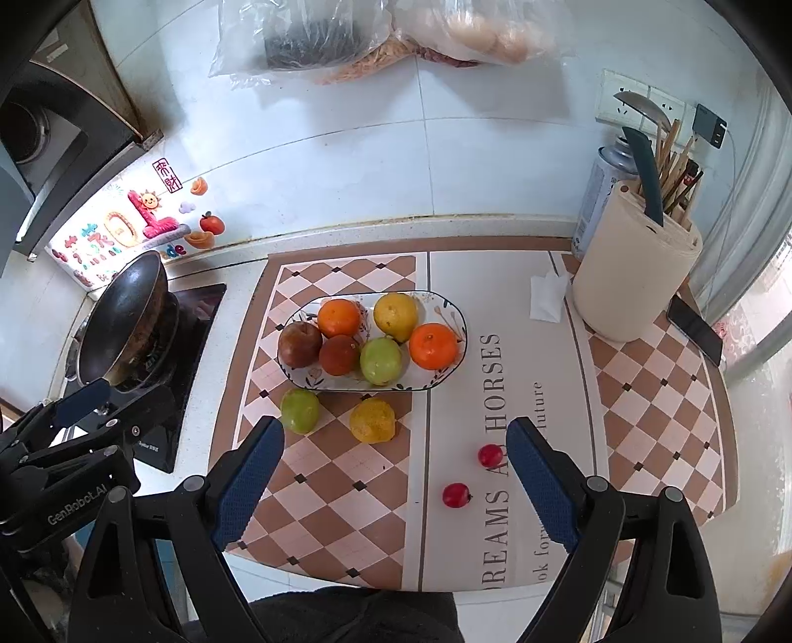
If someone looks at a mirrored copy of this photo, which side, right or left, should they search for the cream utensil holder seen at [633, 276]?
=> left
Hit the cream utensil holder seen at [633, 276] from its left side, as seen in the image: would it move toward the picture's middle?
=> no
